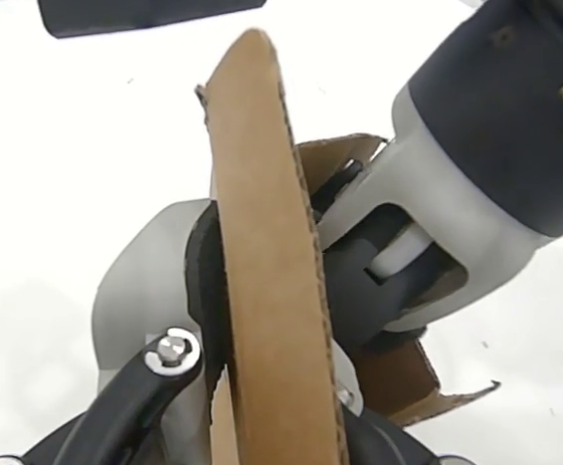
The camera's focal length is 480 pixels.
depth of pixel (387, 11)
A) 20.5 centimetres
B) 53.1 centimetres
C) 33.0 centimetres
B
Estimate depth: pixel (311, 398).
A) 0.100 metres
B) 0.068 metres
B
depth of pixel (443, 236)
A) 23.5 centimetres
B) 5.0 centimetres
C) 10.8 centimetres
C
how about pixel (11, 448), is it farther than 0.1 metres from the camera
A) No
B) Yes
B
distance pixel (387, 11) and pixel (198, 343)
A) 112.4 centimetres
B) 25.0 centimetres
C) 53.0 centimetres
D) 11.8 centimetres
C
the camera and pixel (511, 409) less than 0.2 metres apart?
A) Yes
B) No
B
